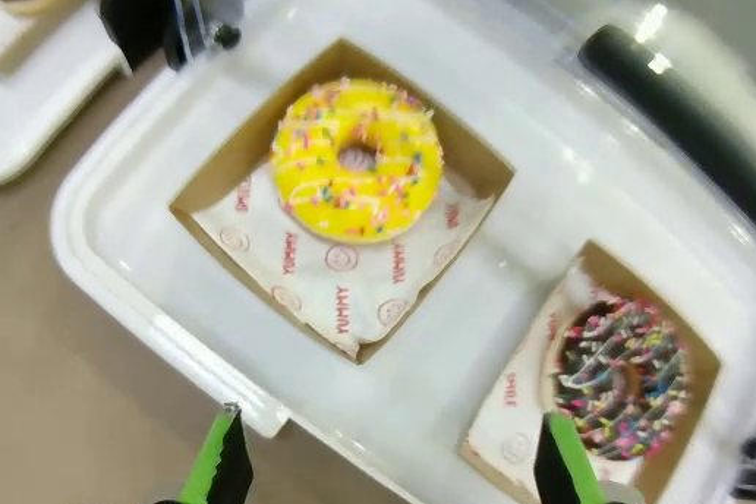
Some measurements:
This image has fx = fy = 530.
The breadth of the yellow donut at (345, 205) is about 3.6 inches.
